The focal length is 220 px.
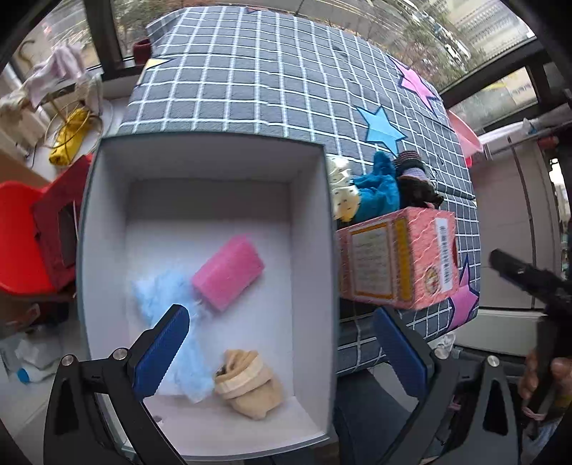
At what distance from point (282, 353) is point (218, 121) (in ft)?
1.011

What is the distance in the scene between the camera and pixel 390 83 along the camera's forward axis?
0.381 m

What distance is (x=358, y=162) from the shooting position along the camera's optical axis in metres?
0.314

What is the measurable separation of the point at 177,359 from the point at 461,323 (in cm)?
57.1

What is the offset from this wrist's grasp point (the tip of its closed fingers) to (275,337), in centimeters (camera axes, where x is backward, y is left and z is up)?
(-11.0, 0.6, -7.5)

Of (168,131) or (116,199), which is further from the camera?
(116,199)

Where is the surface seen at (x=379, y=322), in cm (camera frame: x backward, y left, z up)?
(-9.4, -4.7, -3.8)

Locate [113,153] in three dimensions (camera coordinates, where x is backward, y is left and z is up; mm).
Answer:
(-152, 160, 87)

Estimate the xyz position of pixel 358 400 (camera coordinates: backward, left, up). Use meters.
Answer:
(-0.314, -0.145, -0.290)

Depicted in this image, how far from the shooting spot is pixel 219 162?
204 millimetres

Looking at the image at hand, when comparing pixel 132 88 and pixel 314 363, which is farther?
pixel 132 88

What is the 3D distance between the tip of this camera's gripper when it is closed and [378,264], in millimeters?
96

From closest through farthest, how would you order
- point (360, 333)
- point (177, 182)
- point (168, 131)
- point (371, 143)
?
point (168, 131)
point (177, 182)
point (360, 333)
point (371, 143)

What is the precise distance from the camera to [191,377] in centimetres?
15.2

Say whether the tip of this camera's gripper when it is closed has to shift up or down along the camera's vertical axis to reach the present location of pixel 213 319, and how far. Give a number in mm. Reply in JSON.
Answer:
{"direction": "down", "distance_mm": 49}

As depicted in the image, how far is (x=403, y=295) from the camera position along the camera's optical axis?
0.480ft

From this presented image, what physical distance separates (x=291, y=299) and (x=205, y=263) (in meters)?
0.108

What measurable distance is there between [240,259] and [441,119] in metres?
0.667

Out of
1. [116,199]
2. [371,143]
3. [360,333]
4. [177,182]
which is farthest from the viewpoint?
[371,143]

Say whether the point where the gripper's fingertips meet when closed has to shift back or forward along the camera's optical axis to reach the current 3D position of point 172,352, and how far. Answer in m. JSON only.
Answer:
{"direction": "back", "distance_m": 0.049}

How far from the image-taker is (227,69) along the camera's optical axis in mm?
264

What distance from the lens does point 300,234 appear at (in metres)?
0.234

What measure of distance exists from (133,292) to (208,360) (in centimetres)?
11.2

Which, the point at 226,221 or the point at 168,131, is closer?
the point at 168,131

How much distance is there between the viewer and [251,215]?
250 mm

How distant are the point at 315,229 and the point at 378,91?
40.6 centimetres

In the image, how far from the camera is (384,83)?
14.85 inches
